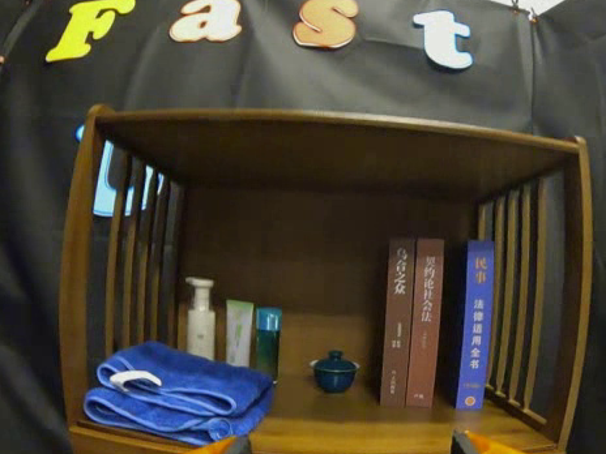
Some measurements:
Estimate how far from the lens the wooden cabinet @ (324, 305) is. about 71.0 centimetres
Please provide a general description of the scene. A brown wooden shelf unit with slatted sides stands before a dark fabric backdrop decorated with colourful letters. Several items are arranged on it, including a folded towel, toiletry containers, a small lidded vessel and upright books. Parts of a gripper are visible at the bottom edge of the photo.
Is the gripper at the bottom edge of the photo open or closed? The gripper appears to be open, with its two fingers well apart.
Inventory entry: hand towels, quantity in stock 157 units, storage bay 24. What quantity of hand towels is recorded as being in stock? 157 units
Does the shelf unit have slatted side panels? Yes, it does.
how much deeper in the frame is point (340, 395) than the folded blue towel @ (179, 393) about 16.3 centimetres
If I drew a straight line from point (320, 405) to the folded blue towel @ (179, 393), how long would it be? about 21.3 centimetres
